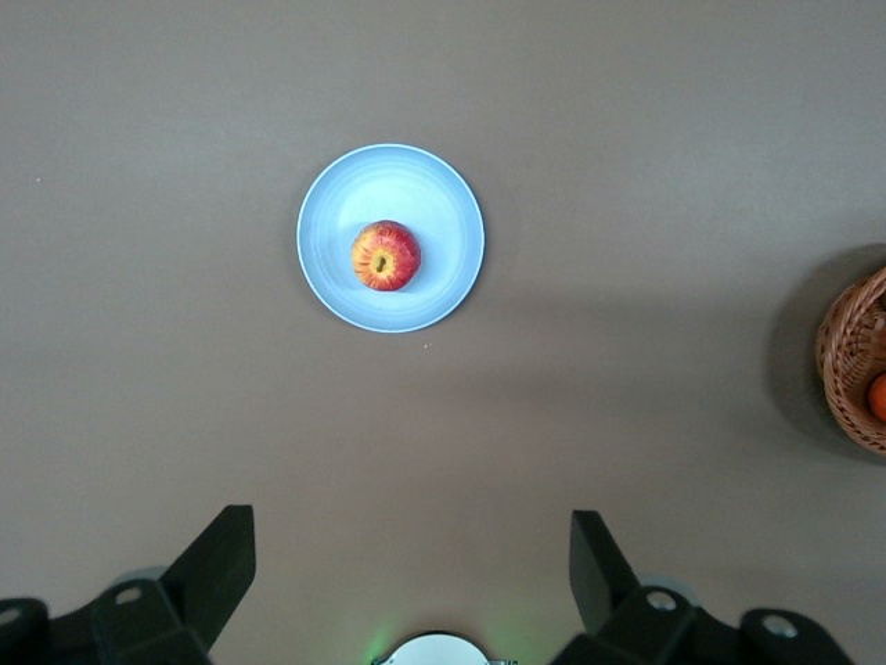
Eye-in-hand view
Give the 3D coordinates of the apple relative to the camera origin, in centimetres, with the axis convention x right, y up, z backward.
(-5.9, 8.3, -53.8)

